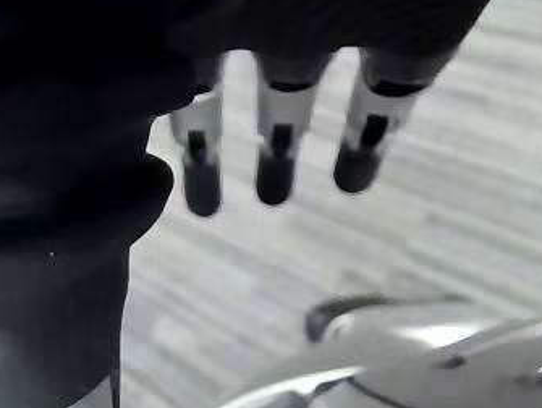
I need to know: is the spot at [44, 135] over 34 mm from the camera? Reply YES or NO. YES
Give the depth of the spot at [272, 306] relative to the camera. 608 mm
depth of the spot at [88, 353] 69 mm
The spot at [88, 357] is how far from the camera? 69 mm
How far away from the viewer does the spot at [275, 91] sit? 136 mm
